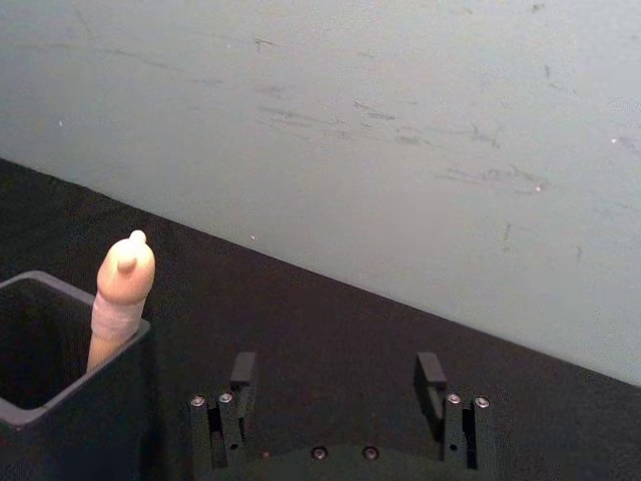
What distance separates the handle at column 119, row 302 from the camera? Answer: 12.9 centimeters
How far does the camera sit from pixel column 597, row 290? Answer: 35.1 centimeters
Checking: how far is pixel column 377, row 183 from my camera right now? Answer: 38.5 centimeters
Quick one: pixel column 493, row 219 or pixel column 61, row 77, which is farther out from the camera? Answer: Pixel column 61, row 77
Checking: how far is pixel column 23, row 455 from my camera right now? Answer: 11.2 centimeters
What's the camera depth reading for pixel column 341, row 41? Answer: 34.7 centimeters
